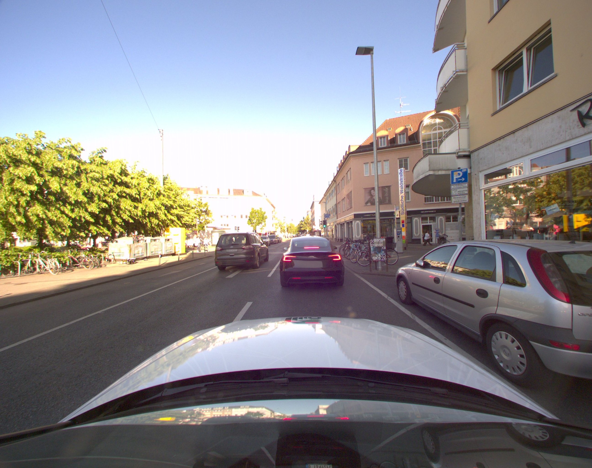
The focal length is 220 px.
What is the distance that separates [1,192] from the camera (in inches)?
374

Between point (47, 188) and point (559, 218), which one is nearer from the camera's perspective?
point (559, 218)

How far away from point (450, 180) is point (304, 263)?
5.08 m

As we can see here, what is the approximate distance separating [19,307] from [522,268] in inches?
402

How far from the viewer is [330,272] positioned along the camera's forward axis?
227 inches

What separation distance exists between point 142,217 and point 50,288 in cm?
1016

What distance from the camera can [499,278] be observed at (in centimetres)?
241

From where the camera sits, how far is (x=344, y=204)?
112 ft

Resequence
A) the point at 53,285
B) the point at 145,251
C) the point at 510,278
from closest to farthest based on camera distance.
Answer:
1. the point at 510,278
2. the point at 53,285
3. the point at 145,251

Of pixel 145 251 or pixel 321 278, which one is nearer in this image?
pixel 321 278

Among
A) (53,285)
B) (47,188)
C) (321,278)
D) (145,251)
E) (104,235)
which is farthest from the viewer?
(145,251)

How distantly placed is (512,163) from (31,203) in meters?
19.6

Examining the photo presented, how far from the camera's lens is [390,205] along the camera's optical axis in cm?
2583

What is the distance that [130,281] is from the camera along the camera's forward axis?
8829 millimetres

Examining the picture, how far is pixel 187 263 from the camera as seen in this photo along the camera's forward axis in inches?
566

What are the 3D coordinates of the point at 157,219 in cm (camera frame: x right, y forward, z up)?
(-1159, 1797, 110)

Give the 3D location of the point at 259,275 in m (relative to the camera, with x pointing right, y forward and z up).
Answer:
(-1.54, 8.42, -1.61)

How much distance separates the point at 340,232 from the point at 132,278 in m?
31.2

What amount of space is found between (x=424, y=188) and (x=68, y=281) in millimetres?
16757

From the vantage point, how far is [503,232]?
323 inches

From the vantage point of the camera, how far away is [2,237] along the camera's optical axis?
964 cm

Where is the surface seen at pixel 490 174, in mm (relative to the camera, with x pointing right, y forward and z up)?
(7037, 8212, 2125)

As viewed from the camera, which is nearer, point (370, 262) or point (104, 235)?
point (370, 262)
